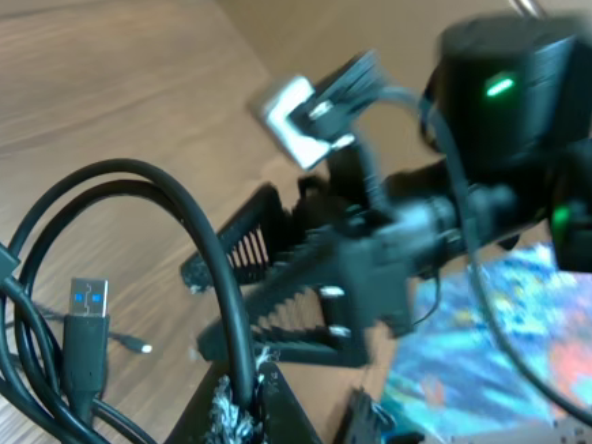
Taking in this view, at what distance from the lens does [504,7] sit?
0.759m

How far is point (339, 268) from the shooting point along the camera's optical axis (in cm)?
19.6

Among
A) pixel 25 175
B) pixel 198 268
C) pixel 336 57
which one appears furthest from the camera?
pixel 336 57

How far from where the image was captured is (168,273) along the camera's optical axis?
569 millimetres

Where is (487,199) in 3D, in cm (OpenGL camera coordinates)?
(10.4, 1.2, -25.2)

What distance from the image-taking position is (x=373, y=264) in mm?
208

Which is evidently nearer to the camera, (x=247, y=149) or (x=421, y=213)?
(x=421, y=213)

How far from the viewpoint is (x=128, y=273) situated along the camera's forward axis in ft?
1.728

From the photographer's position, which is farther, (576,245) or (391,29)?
(391,29)

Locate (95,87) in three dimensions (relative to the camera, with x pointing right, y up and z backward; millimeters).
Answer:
(-285, 191, -603)

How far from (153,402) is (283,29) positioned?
29.37 inches

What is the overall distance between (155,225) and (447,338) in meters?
0.845

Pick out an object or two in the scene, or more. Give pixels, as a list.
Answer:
- USB cables [117,172]

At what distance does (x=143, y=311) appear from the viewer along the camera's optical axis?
1.705 ft

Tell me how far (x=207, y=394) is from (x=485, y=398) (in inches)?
50.89

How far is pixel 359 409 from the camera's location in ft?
2.288

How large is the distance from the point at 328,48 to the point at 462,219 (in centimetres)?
73.4

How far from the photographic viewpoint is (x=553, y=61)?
0.680 feet
